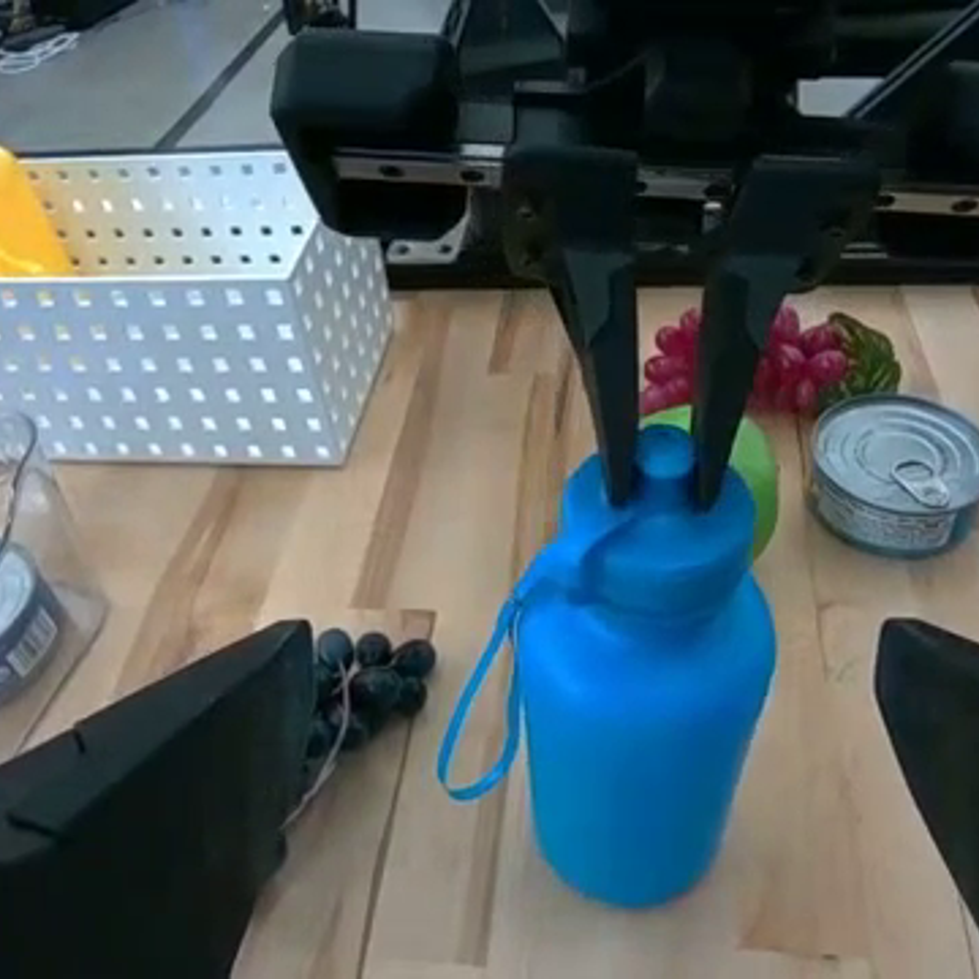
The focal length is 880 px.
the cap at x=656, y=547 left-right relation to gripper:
right
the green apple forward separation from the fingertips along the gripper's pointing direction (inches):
10.6
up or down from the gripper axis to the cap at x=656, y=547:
down
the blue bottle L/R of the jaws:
right
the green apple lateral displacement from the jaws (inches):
3.6 right
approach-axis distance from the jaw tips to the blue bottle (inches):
3.7
